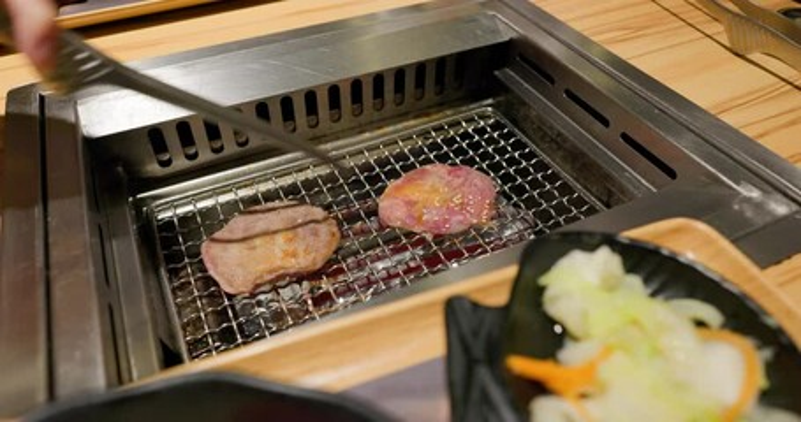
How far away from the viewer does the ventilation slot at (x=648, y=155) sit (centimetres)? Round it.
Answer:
56
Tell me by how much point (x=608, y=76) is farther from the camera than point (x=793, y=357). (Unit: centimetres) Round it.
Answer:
22
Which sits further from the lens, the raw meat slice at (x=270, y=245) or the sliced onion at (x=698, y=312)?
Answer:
raw meat slice
